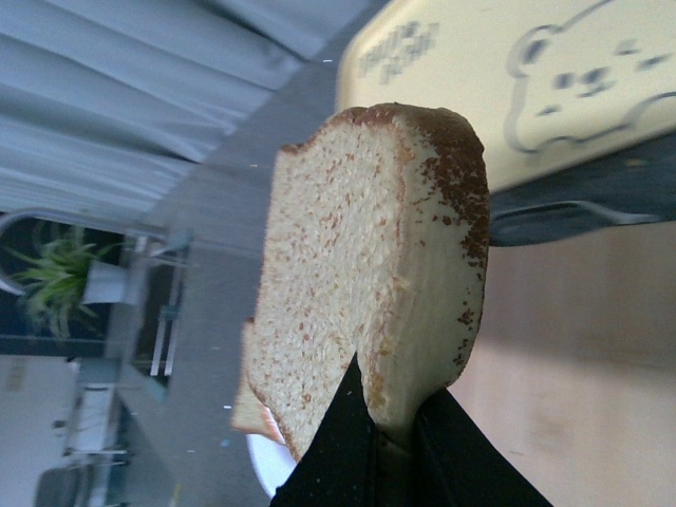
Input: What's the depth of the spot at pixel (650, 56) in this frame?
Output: Maybe 19.1 centimetres.
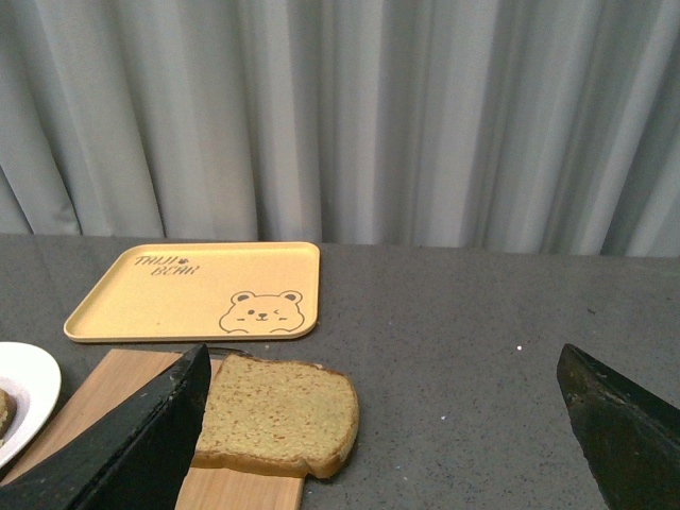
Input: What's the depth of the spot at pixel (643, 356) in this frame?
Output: Maybe 48.5 centimetres.
